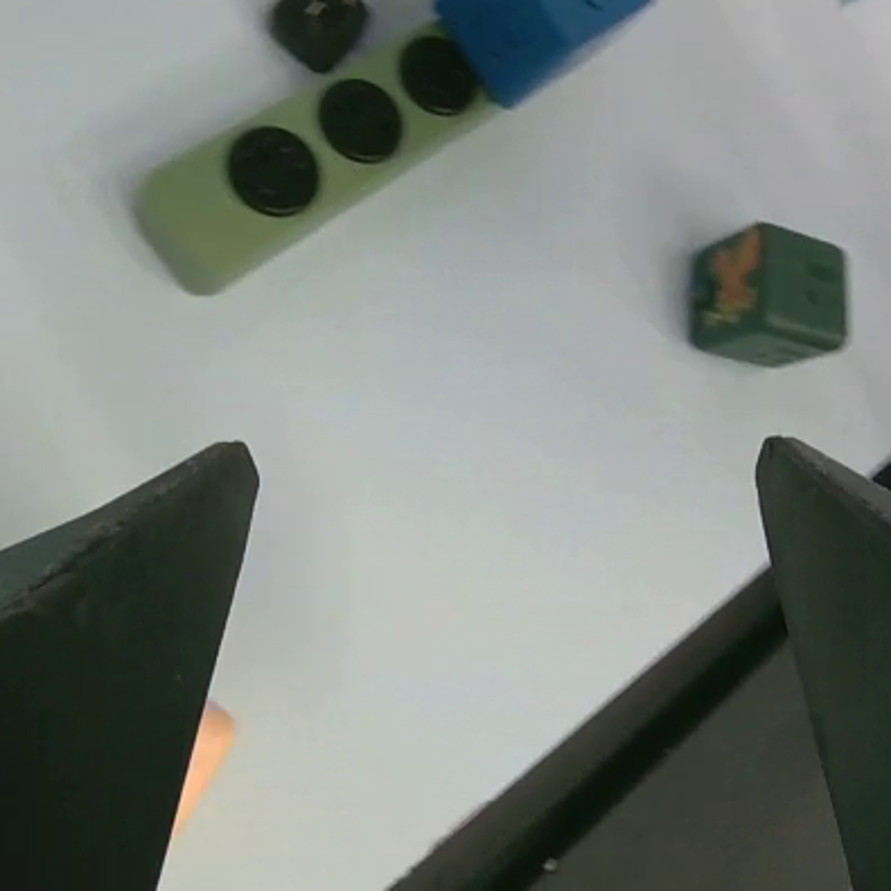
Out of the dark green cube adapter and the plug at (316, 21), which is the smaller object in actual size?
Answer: The plug
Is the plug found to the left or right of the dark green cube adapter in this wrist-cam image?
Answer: Left
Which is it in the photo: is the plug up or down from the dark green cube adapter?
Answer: Up
